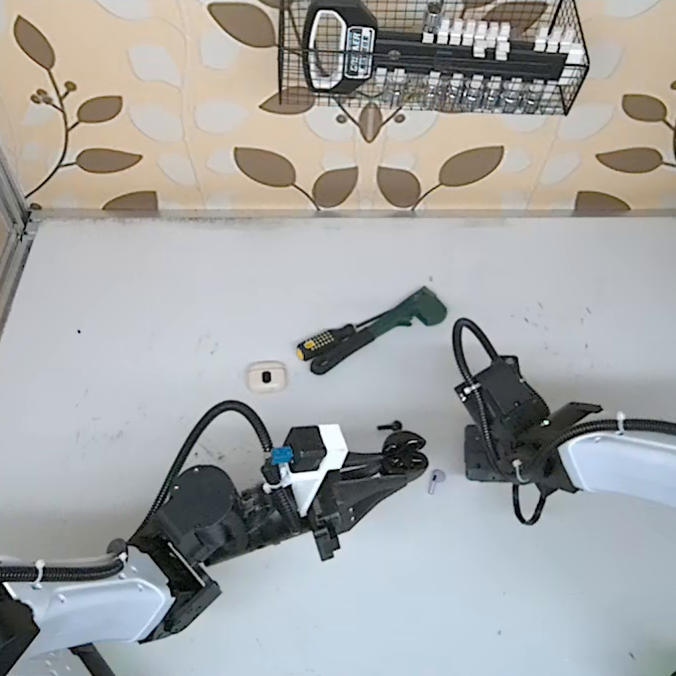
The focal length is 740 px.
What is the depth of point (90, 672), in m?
0.66
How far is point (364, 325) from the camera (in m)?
1.08
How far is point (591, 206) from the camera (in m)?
1.25
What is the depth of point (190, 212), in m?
1.25
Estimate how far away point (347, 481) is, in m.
0.74
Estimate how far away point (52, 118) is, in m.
1.12
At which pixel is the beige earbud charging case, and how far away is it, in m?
(261, 377), 1.004 m
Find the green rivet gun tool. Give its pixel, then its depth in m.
(325, 349), 1.041 m
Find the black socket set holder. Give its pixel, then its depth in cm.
(345, 48), 84.9 cm
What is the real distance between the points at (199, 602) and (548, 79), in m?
0.68
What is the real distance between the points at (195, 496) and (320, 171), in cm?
69.3
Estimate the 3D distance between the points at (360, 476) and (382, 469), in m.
0.04
